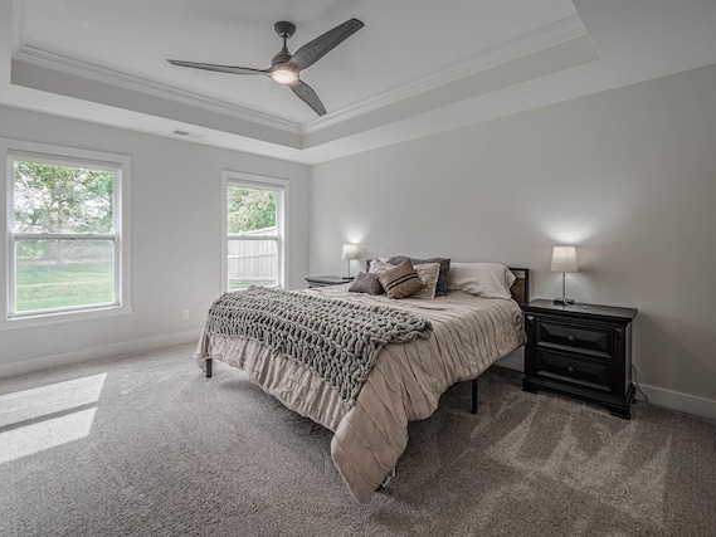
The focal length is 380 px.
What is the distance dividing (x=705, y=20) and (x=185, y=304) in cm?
510

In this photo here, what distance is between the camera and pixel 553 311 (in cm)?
298

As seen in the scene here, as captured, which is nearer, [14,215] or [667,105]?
[667,105]

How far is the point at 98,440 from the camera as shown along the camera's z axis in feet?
7.63

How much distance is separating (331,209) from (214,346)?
9.60 ft

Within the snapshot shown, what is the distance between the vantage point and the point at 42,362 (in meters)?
3.57

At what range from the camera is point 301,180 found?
5.79 metres

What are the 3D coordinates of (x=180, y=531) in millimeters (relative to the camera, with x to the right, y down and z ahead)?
(-774, 1145, 1627)

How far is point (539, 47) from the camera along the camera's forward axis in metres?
2.85

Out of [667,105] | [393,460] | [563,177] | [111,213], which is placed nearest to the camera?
[393,460]

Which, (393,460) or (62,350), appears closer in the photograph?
(393,460)

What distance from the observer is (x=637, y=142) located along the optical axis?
3.01m

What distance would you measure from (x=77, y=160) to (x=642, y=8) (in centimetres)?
467

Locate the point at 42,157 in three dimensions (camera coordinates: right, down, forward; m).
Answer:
(-3.02, -1.06, 3.54)

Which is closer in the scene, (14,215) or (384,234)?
(14,215)

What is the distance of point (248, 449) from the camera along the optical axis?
226 centimetres

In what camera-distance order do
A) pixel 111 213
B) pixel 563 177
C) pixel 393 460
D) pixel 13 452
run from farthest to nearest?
pixel 111 213 > pixel 563 177 > pixel 13 452 > pixel 393 460

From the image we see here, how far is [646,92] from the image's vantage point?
116 inches

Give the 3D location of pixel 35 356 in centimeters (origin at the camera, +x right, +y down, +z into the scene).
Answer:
(-309, 84, 355)

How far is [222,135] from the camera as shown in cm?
426

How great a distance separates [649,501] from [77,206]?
5.05 meters

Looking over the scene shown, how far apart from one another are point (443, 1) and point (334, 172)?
322 centimetres

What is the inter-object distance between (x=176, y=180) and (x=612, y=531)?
15.8ft
